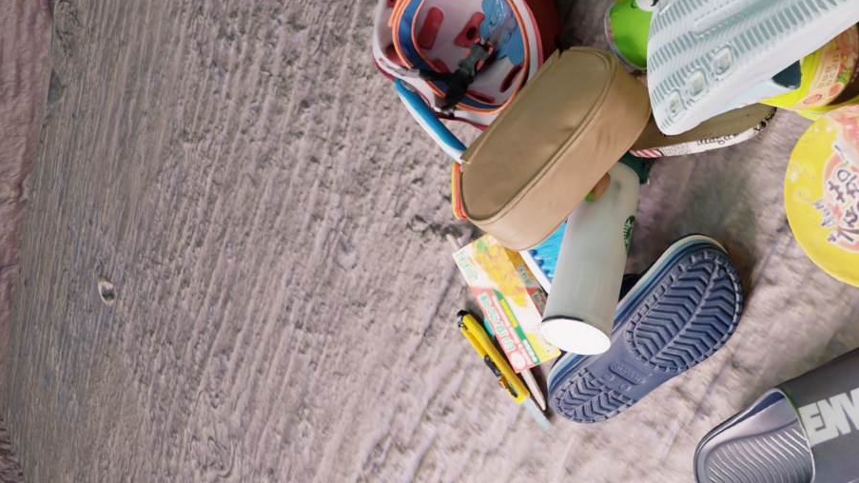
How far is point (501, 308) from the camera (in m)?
0.966
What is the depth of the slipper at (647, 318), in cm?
86.9
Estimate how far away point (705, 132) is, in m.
0.790
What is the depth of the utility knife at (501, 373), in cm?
106.3
